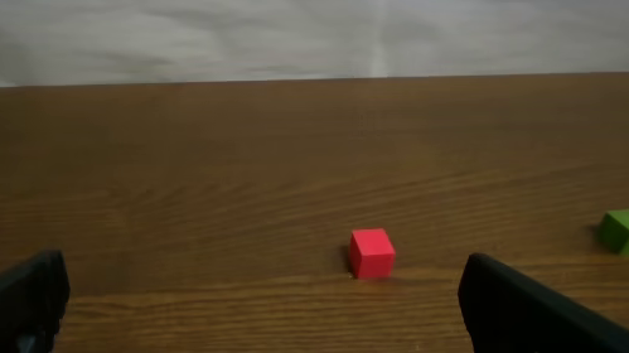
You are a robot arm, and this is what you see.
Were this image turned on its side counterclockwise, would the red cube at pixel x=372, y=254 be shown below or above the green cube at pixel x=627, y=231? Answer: Below.
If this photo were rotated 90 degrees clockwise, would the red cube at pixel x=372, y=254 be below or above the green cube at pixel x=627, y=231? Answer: Above.
